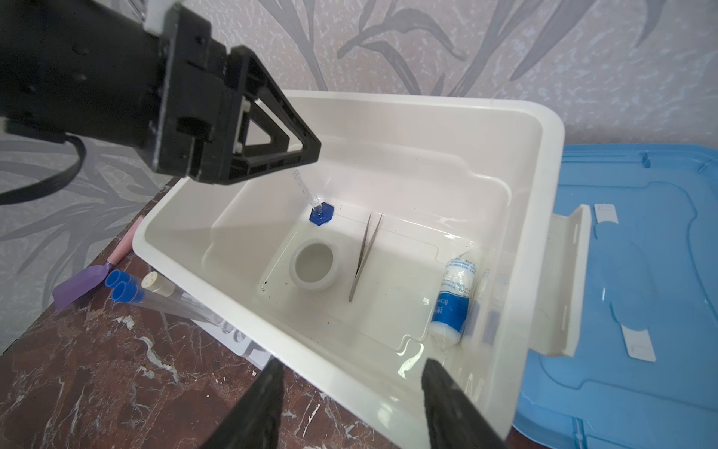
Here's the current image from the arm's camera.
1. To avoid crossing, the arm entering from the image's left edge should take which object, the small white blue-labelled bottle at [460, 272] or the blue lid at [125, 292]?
The blue lid
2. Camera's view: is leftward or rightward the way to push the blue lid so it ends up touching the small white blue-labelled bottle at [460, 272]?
Rightward
